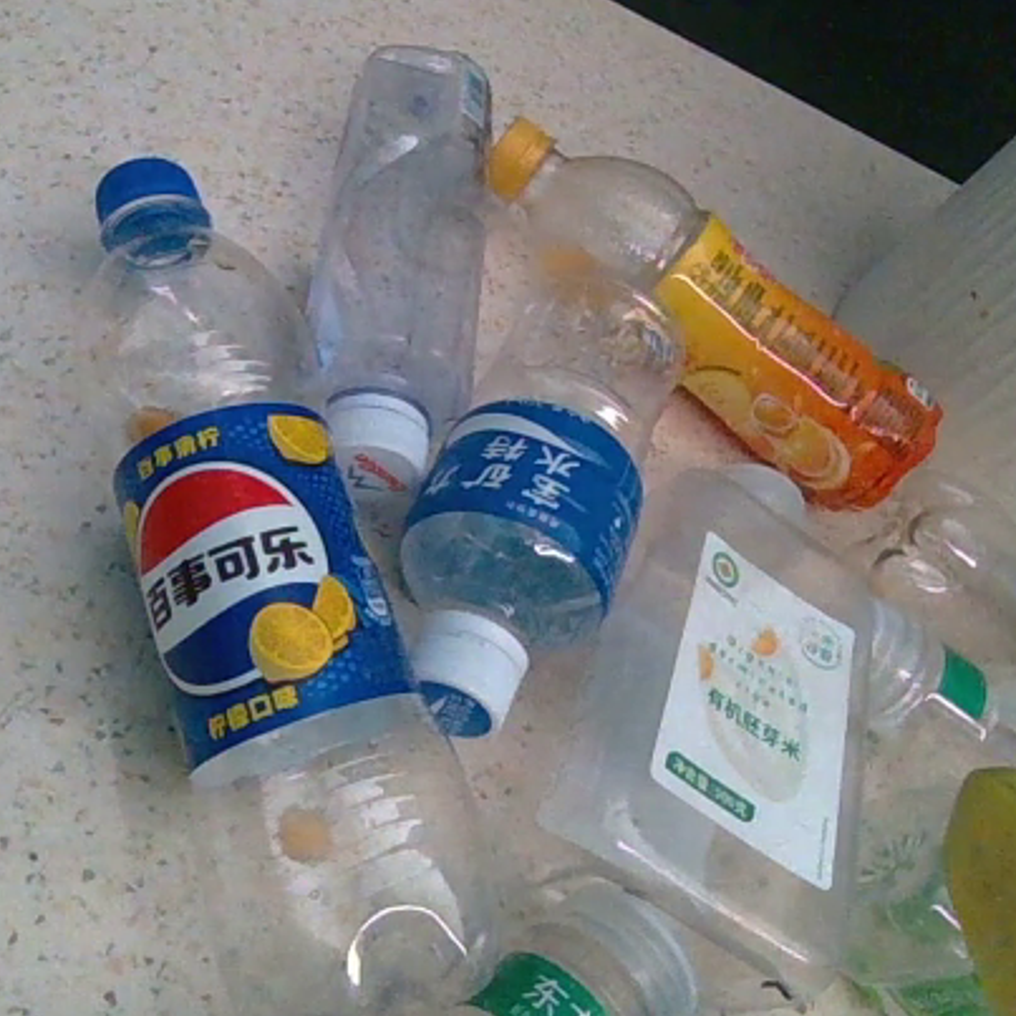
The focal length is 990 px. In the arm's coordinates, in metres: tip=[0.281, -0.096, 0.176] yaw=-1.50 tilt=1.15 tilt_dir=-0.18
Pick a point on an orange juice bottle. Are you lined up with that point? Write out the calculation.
Orange juice bottle: at (805, 394)
Going straight down, the gripper lands at: (96, 992)
Error right in the picture ≈ 0.206 m
Error up in the picture ≈ 0.209 m
Picture right, in the arm's axes = (cos(yaw), sin(yaw)) = (cos(-1.50), sin(-1.50)) = (0.071, -0.997)
Picture up, in the arm's axes = (-sin(yaw), cos(yaw)) = (0.997, 0.071)
Move = error right × picture right + error up × picture up = 0.206 × (0.071, -0.997) + 0.209 × (0.997, 0.071) = (0.223, -0.191) m
Target = tip + move = (0.281, -0.096) + (0.223, -0.191) = (0.504, -0.287) m
Distance to move = √(0.223² + (-0.191)²) = 0.294 m
Lined up (within 0.02 m)? 0.294 ≥ 0.02, so no
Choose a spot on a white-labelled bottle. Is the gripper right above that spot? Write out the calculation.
White-labelled bottle: at (394, 291)
Going straight down, the gripper lands at: (96, 992)
Error right in the picture ≈ 0.040 m
Error up in the picture ≈ 0.191 m
Picture right, in the arm's axes = (cos(yaw), sin(yaw)) = (cos(-1.50), sin(-1.50)) = (0.071, -0.997)
Picture up, in the arm's axes = (-sin(yaw), cos(yaw)) = (0.997, 0.071)
Move = error right × picture right + error up × picture up = 0.040 × (0.071, -0.997) + 0.191 × (0.997, 0.071) = (0.193, -0.026) m
Target = tip + move = (0.281, -0.096) + (0.193, -0.026) = (0.474, -0.122) m
Distance to move = √(0.193² + (-0.026)²) = 0.195 m
Lined up (within 0.02 m)? 0.195 ≥ 0.02, so no
